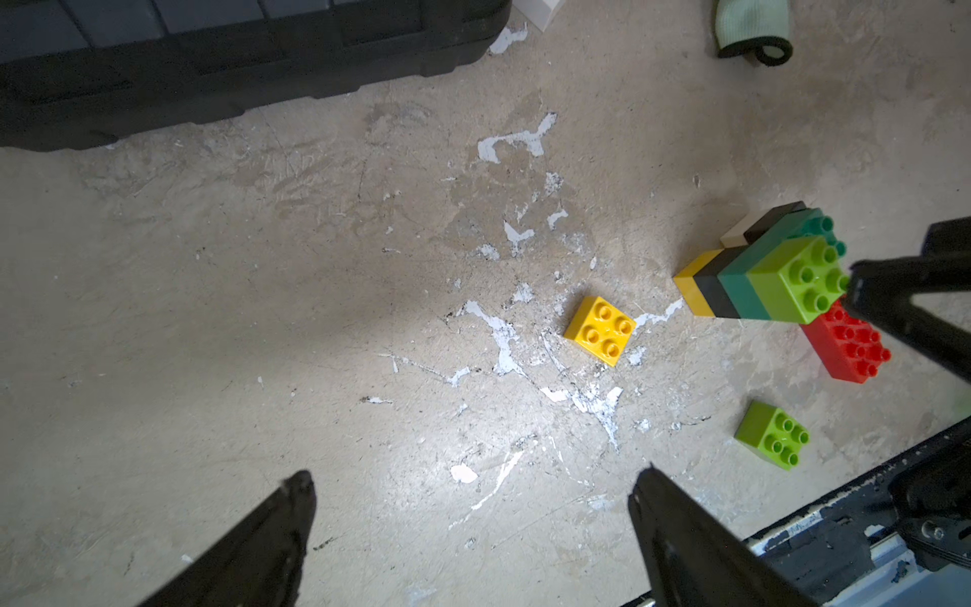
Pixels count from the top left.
Prompt: how far left or right do the fingers have to go to be in line with the big black plastic tool case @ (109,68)
Measure in inches. Number only. Count right as positive.
Response: -6.0

Prompt: What is the forward (approach-axis) distance from the jaw tips to the big black plastic tool case? Measure in inches. Number only.
Response: 4.0

Prompt: Robot, how far forward along the approach axis is the lime green square brick @ (770,433) from your fingertips? Measure in inches. Number only.
Response: 4.3

Prompt: Checking alignment with the lime green square brick @ (770,433): does the arm go left or right?
Response: right

Prompt: Does the hand have to go higher or lower in its camera image to point at the big black plastic tool case?
Response: up

